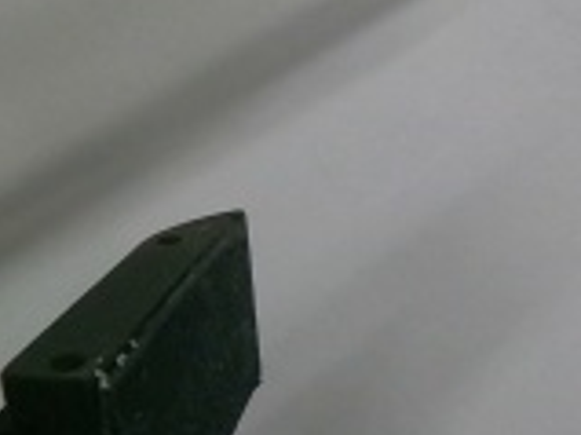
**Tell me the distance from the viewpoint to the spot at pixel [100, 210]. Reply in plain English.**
Along the camera's viewing axis, the spot at pixel [100, 210] is 155 millimeters out.

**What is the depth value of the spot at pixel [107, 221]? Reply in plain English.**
The distance between the camera and the spot at pixel [107, 221] comes out to 154 millimeters.

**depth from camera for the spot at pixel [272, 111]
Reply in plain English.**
From where the picture was taken, the spot at pixel [272, 111] is about 168 millimeters away.

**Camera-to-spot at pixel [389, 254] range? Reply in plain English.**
The camera sees the spot at pixel [389, 254] at a depth of 156 millimeters.

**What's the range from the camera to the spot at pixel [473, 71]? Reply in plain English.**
Measured from the camera, the spot at pixel [473, 71] is 178 millimeters away.

